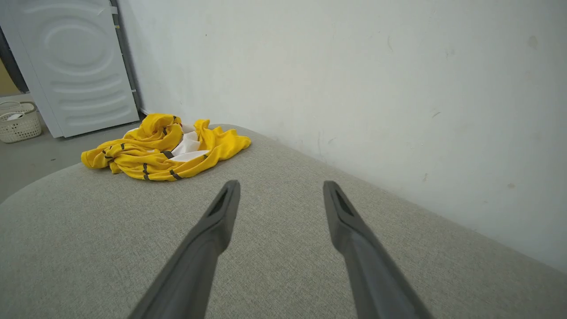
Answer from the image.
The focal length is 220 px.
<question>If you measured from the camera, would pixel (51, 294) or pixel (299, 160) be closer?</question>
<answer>Pixel (51, 294)</answer>
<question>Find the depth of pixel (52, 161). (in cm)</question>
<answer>Approx. 109.4 cm</answer>
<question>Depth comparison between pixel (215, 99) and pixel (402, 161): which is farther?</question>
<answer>Pixel (215, 99)</answer>
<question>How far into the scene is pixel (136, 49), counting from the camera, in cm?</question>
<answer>Approx. 130.5 cm</answer>
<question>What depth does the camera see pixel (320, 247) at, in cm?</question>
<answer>Approx. 25.1 cm</answer>
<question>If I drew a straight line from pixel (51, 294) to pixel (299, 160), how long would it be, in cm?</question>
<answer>Approx. 39.0 cm</answer>
